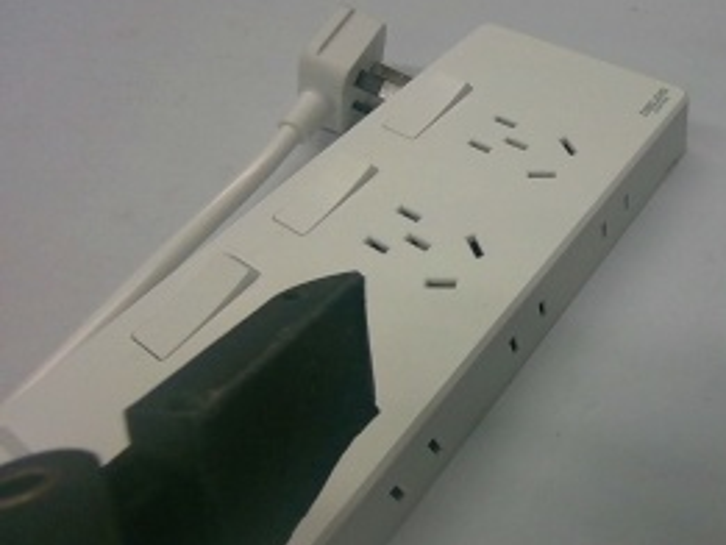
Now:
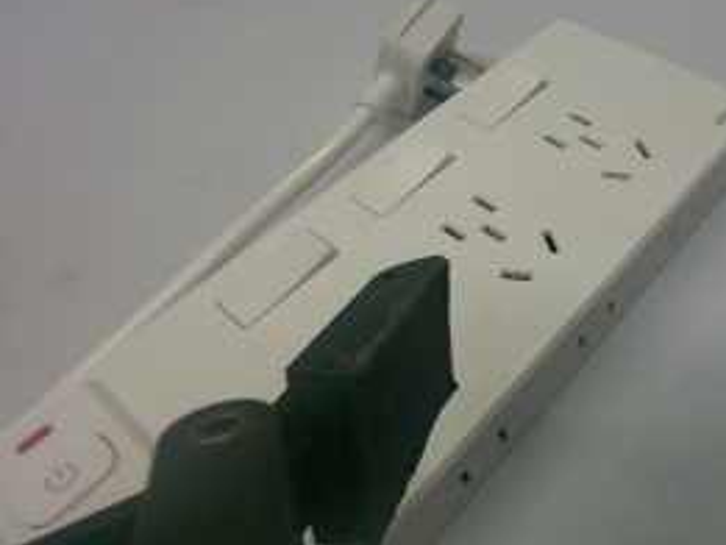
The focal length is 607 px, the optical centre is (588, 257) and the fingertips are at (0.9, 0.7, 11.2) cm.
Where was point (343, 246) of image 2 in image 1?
[263, 267]
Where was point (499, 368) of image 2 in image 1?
[421, 384]
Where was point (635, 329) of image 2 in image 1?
[571, 328]
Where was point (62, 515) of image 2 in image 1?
out of view
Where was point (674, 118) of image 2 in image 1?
[600, 113]
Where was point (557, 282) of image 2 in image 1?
[482, 287]
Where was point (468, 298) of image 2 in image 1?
[390, 312]
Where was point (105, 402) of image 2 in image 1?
[10, 447]
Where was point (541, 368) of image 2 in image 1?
[467, 376]
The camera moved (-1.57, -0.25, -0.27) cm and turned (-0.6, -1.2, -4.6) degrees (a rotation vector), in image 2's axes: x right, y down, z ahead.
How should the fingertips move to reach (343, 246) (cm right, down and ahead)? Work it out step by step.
Same point in image 1: (263, 267)
Lens distortion: small
Without the rotation = (263, 267) rotated by (0.6, 1.2, 4.6) degrees = (280, 235)
Disparity in x = 280 - 343 = -63 px
Pixels from centre = 280 - 588 = -308 px
Depth = (focal length * move right - pixels from centre * move ahead) / disparity = (607 * (-1.57) - (-308) * (-0.27)) / (-63) = (-952.99 - 83.16) / (-63) = -1036.15 / (-63) = 16.4 cm
Right of the camera = (x - centre x) * depth / focal length = (343 - 588) * 16.4 / 607 = -6.6 cm
Down from the camera = (y - centre y) * depth / focal length = (246 - 257) * 16.4 / 607 = -0.3 cm
Offset = (right, down, depth) - fingertips = (-6.6, -0.3, 16.4) - (0.9, 0.7, 11.2) = (-7.5, -1.0, 5.2) cm
Would closing now pinch that exact spot? no
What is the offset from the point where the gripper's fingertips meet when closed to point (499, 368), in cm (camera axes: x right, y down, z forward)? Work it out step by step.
Same point in image 1: (421, 384)
Lens distortion: small
Without the rotation = (421, 384) rotated by (0.6, 1.2, 4.6) degrees = (426, 364)
Disparity in x = 426 - 499 = -73 px
Pixels from centre = 426 - 588 = -162 px
Depth = (focal length * move right - pixels from centre * move ahead) / disparity = (607 * (-1.57) - (-162) * (-0.27)) / (-73) = (-952.99 - 43.74) / (-73) = -996.73 / (-73) = 13.7 cm
Right of the camera = (x - centre x) * depth / focal length = (499 - 588) * 13.7 / 607 = -2.0 cm
Down from the camera = (y - centre y) * depth / focal length = (368 - 257) * 13.7 / 607 = 2.5 cm
Offset = (right, down, depth) - fingertips = (-2.0, 2.5, 13.7) - (0.9, 0.7, 11.2) = (-2.9, 1.8, 2.5) cm
Would closing now pinch that exact spot? no
